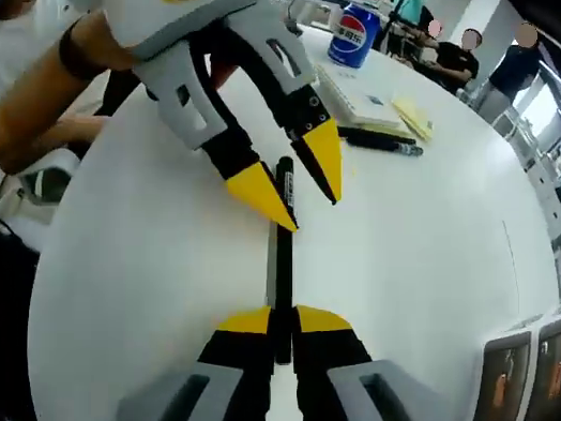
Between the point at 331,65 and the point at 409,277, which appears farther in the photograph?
the point at 331,65

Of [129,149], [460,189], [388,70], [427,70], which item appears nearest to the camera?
[129,149]

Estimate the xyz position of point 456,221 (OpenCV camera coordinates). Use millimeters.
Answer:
(205, 15, 205)

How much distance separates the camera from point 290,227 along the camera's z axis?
129 mm

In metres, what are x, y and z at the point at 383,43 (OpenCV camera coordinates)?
(0.850, -1.369, 1.337)

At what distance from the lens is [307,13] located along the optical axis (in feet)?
4.389

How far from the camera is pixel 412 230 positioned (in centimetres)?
18.0

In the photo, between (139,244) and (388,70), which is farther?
(388,70)

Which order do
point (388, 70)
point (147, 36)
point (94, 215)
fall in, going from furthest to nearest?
point (388, 70)
point (94, 215)
point (147, 36)

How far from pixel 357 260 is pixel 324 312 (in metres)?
0.068

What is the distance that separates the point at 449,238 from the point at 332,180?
16.9 cm

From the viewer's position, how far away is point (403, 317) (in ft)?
0.463

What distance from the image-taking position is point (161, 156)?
6.22 inches

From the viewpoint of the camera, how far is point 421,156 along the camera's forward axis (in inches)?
9.44

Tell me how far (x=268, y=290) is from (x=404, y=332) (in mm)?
111

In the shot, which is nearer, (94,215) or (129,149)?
(94,215)

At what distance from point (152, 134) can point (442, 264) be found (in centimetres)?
29.3

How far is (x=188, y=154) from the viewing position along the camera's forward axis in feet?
0.540

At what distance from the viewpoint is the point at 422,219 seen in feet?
0.623

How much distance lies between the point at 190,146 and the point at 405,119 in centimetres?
27.8

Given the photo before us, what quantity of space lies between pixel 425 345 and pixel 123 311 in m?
0.221

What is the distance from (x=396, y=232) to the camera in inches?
6.87

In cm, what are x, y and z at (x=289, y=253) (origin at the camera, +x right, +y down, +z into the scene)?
(0.6, 2.7, 13.9)
